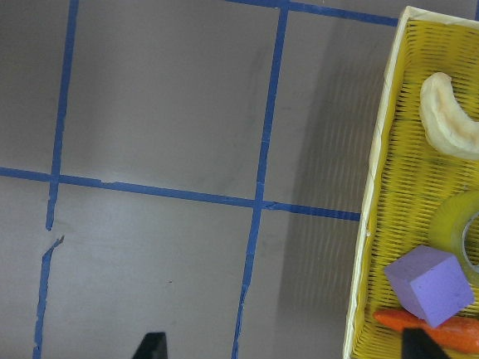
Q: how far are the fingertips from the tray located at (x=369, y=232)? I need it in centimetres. 27.8 cm.
